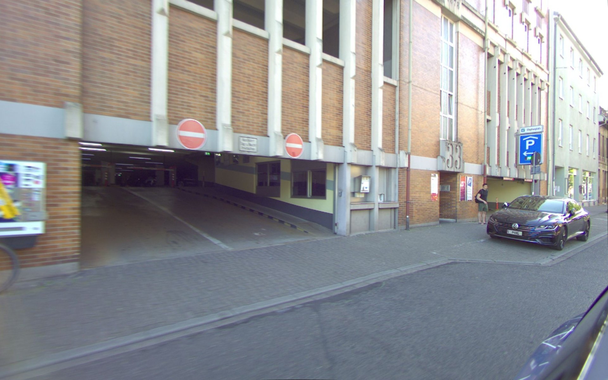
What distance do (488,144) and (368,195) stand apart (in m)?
8.26

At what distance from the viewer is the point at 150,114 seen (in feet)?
19.6

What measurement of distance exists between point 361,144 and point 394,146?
5.65 ft

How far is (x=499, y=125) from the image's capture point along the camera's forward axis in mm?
15674

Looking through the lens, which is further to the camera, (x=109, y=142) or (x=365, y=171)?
(x=365, y=171)

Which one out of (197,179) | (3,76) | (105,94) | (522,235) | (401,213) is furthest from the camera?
(197,179)

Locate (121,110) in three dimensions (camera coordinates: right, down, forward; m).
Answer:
(-3.22, -1.32, 5.67)

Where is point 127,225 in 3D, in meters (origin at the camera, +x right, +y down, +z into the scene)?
(-4.55, 1.01, 8.28)

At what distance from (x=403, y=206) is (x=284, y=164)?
4.54 meters

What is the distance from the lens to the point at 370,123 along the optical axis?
10001 mm

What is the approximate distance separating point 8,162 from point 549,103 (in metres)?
27.3

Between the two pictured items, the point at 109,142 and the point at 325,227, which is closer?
the point at 109,142

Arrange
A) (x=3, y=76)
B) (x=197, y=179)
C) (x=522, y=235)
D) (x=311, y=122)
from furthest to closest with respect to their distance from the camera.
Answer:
(x=197, y=179) → (x=522, y=235) → (x=311, y=122) → (x=3, y=76)

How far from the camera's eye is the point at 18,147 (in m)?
4.68

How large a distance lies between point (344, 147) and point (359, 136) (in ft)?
2.85

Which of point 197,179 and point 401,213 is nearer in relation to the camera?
point 401,213

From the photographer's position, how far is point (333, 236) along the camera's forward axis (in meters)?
8.80

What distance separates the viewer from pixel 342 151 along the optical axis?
9.08m

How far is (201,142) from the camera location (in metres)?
6.46

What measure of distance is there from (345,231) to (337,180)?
4.81 ft

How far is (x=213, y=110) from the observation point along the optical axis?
6.76 meters

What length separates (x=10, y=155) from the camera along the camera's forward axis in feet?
15.2

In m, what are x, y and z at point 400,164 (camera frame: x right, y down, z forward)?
(3.43, -0.71, 10.74)
